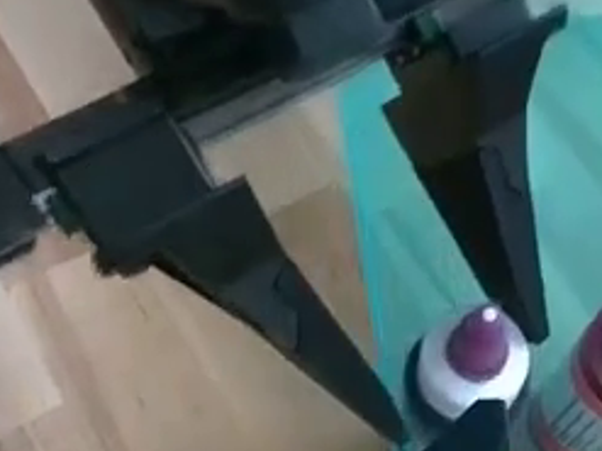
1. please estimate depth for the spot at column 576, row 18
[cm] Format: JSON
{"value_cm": 38.0}
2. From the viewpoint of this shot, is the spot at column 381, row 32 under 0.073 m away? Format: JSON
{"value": false}
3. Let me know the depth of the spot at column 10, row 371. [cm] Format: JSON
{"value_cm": 29.7}
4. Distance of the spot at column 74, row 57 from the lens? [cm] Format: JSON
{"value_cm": 36.6}
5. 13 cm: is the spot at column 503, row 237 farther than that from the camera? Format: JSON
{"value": true}
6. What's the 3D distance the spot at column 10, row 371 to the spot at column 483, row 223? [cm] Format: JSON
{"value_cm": 18.4}
